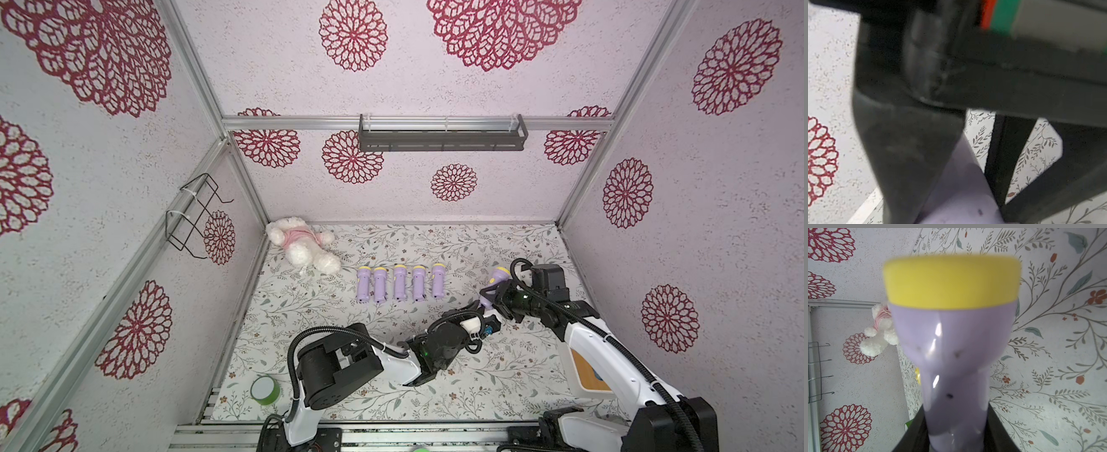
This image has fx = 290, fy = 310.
Camera-wise, the spot at pixel (862, 30) or the spot at pixel (843, 163), which is closer? spot at pixel (862, 30)
Does the spot at pixel (822, 105) fall at a range of less than 0.25 m from the camera? (yes/no) No
I need the actual distance from the spot at pixel (835, 210) to the spot at pixel (843, 163), not the on-screen one. Give it in m. Leave out the unit. 0.083
Tell me how far into the scene the spot at pixel (835, 210) sits, measured from the camera. Give it in m. Leave out the unit. 0.534
Which of the spot at pixel (827, 49) and the spot at pixel (1014, 203) is at the greater distance from the camera? spot at pixel (827, 49)
Compute the depth of the spot at pixel (995, 166) in camera coordinates. Give it in m. Leave out the unit. 0.112
